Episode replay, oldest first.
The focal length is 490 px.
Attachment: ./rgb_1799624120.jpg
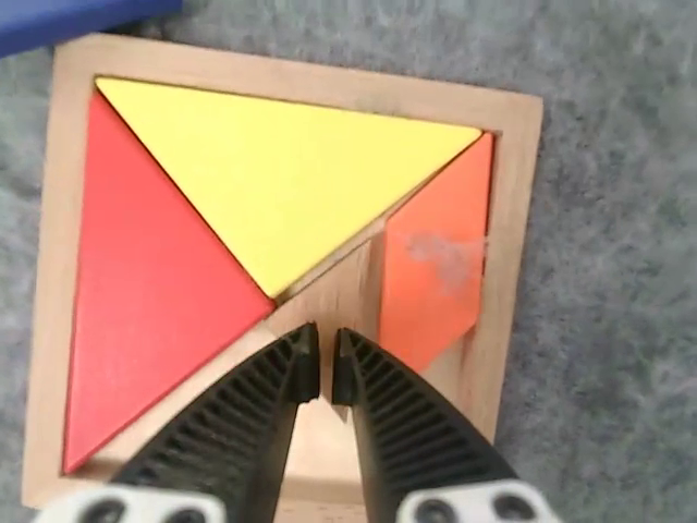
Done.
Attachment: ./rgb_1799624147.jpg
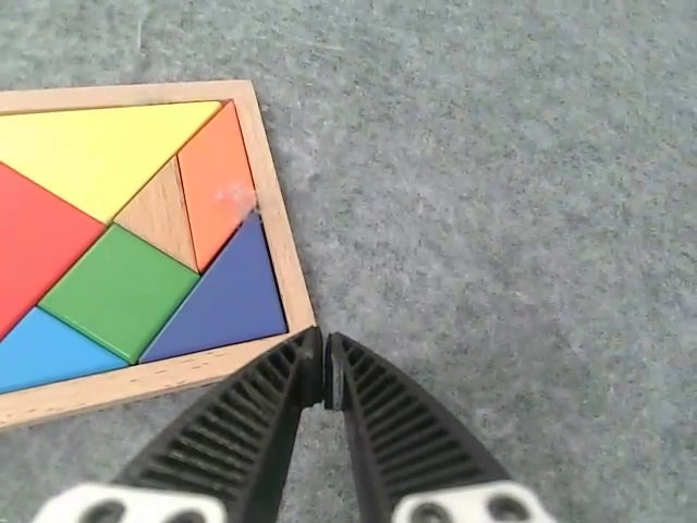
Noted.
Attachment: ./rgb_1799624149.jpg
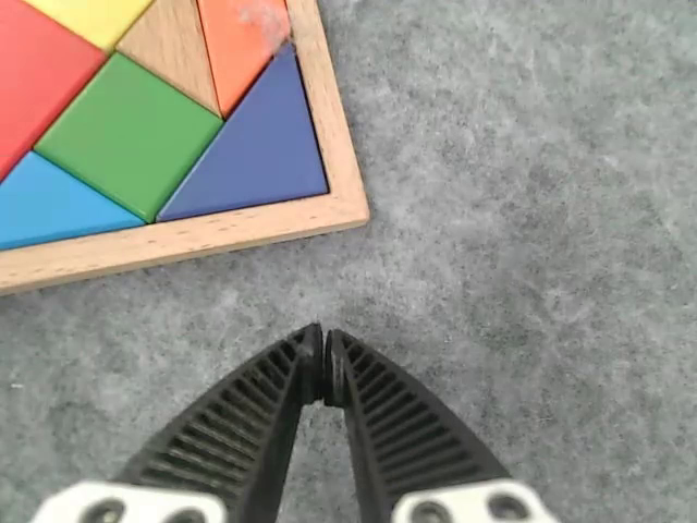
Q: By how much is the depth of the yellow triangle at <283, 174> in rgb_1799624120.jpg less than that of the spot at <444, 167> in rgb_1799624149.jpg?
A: 3 cm
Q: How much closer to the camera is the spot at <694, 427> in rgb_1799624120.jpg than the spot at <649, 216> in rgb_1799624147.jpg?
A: 10 cm
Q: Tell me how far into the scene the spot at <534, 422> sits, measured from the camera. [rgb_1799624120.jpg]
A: 14 cm
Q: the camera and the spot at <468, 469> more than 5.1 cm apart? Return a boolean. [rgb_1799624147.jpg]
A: true
